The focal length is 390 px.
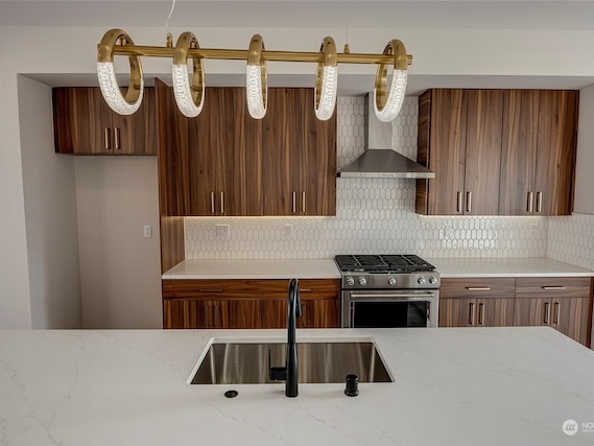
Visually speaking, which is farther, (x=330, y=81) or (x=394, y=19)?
(x=394, y=19)

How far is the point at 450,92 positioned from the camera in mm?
3335

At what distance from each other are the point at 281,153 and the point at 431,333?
210cm

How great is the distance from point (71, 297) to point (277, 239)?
1958 millimetres

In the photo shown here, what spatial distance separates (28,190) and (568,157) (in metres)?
4.49

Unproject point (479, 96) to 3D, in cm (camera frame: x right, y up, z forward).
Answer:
(160, 111, 334)

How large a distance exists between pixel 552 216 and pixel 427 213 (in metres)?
1.33

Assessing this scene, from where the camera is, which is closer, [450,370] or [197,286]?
[450,370]

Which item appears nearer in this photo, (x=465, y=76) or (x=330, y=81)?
(x=330, y=81)

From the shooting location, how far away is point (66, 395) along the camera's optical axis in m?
1.32

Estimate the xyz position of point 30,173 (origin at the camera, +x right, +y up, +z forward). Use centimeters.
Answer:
(-204, 38, 300)

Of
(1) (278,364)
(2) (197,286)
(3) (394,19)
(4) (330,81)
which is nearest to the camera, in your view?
(4) (330,81)

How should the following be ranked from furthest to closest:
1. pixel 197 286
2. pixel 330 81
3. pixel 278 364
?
pixel 197 286 > pixel 278 364 > pixel 330 81

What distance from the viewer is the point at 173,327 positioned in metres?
3.19

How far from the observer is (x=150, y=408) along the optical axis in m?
1.24

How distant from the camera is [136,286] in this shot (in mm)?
3756

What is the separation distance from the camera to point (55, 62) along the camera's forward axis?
2870mm

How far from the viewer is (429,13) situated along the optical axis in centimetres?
255

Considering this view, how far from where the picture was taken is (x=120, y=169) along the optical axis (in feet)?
12.0

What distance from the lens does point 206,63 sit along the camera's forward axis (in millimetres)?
2878

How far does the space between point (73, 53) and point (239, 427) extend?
2.92m

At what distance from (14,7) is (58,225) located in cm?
166

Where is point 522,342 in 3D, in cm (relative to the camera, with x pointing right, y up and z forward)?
(103, -54, 173)
